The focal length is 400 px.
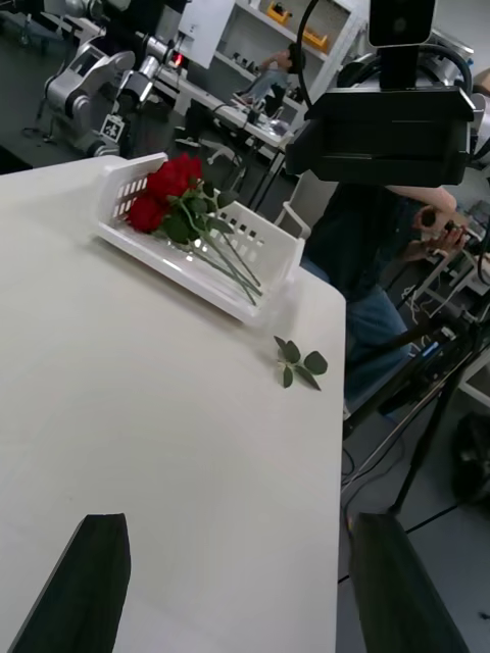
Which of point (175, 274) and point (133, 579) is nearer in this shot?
point (133, 579)

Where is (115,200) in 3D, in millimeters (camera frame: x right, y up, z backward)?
(-228, 228, -718)

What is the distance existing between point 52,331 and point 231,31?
6033 millimetres

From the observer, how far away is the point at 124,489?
0.393 metres

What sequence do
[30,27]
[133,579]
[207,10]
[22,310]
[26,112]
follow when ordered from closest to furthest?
[133,579]
[22,310]
[207,10]
[26,112]
[30,27]

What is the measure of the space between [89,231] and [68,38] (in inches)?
215.23

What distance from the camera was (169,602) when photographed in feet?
1.109

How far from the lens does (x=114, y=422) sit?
0.445 m

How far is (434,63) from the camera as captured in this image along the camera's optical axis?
30.7cm

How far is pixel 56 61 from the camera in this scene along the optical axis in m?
4.167

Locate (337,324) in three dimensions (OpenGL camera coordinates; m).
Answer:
(0.218, 0.004, -0.923)

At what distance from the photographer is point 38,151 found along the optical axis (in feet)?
7.107

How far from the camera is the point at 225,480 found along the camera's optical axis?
45.9cm

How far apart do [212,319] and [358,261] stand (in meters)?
1.008

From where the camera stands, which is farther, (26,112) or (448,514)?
(26,112)

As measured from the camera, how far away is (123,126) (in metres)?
1.790

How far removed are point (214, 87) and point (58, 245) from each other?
8.717 ft

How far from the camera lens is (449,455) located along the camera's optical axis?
2229 millimetres

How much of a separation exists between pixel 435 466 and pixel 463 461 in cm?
15.2

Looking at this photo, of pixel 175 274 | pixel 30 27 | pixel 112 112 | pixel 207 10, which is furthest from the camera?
pixel 30 27

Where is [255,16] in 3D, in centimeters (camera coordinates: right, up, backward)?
(16.3, 388.4, -494.8)

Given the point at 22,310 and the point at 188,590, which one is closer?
the point at 188,590

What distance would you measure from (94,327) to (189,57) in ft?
8.976
